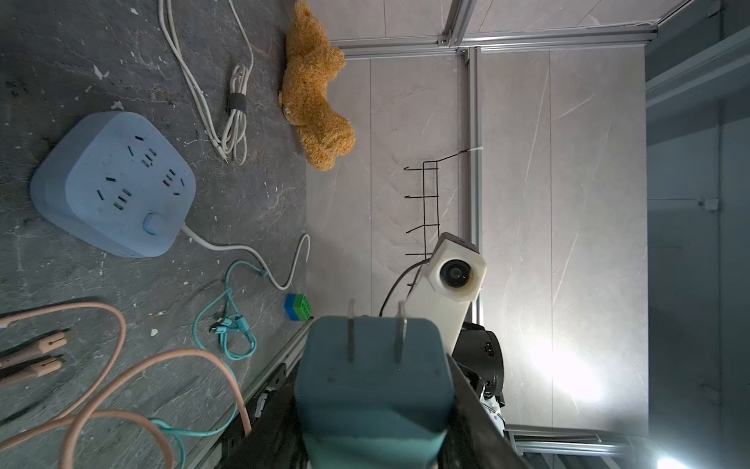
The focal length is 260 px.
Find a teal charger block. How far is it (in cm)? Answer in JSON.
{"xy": [373, 404], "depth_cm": 6.8}
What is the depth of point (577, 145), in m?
0.704
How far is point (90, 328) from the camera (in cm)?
20.9
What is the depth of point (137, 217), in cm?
21.6
